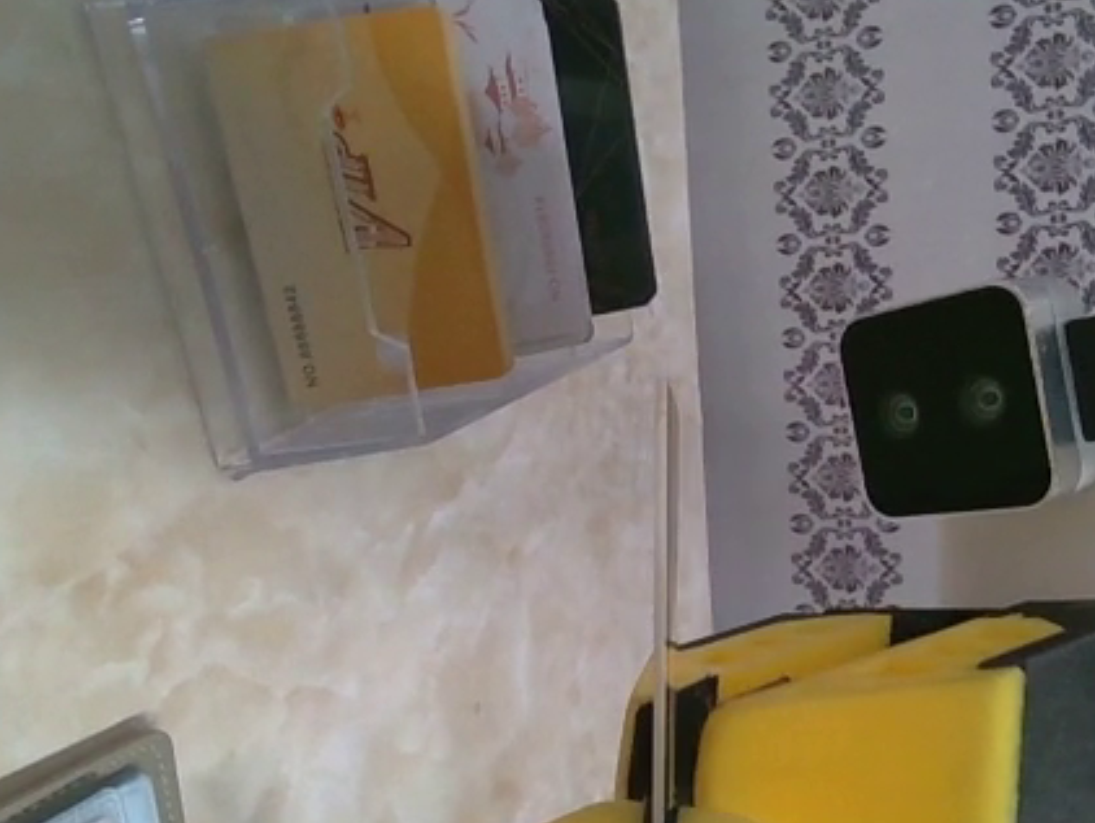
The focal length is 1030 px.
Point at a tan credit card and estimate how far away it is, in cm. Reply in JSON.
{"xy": [341, 115], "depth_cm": 22.9}
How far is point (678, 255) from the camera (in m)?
0.574
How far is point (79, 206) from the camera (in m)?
0.202
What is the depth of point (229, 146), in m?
0.231
